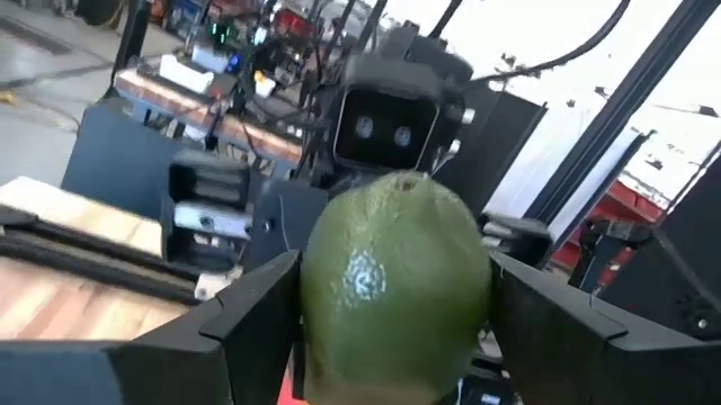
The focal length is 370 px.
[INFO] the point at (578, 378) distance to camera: 6.5 centimeters
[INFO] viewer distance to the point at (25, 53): 310.8 centimeters
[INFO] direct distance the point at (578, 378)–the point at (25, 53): 443.7 centimeters
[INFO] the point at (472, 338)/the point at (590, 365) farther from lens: the point at (472, 338)
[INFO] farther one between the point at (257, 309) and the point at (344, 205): the point at (344, 205)
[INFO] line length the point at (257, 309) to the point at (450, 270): 4.2 centimeters
